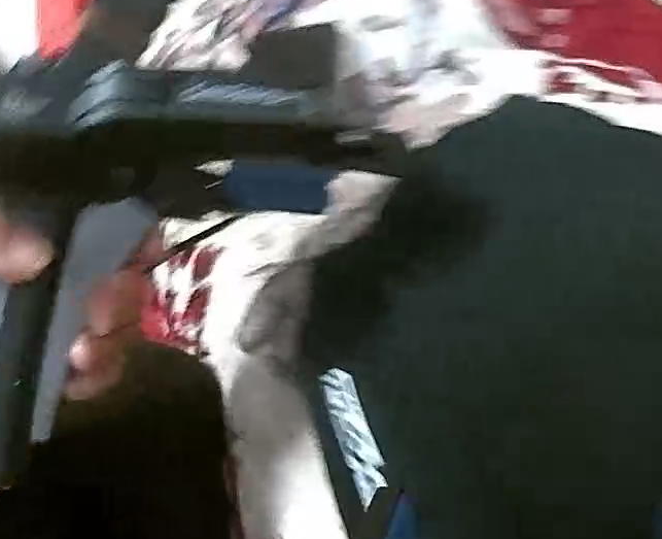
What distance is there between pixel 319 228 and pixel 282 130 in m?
0.160

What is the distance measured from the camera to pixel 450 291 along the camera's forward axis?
240 millimetres

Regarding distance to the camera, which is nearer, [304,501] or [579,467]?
[579,467]

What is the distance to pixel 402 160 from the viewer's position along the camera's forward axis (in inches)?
10.29

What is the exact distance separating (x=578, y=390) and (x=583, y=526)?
45 millimetres

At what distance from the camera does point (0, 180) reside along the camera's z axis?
0.628 ft

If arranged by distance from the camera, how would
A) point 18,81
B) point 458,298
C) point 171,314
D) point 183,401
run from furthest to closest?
point 171,314 → point 183,401 → point 458,298 → point 18,81

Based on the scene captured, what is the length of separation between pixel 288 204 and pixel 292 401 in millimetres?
99

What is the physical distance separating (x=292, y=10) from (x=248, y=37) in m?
0.043

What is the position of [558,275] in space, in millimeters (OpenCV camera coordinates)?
(80, 2, 215)

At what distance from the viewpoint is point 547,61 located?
0.457 metres

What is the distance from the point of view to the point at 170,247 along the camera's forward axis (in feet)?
1.499

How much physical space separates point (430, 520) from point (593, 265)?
0.105 metres

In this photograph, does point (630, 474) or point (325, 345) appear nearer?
point (630, 474)

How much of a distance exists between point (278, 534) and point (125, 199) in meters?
0.144

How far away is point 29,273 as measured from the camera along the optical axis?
0.200m

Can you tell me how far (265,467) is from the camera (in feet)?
0.885

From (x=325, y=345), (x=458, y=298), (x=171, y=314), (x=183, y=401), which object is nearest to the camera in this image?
(x=458, y=298)

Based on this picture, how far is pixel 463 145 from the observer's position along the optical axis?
0.299 m

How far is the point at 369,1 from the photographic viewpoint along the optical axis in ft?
1.627

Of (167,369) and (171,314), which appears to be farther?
(171,314)

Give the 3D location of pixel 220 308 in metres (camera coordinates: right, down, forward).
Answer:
(-0.064, 0.021, 0.361)

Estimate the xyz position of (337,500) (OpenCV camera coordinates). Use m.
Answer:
(0.000, 0.080, 0.214)
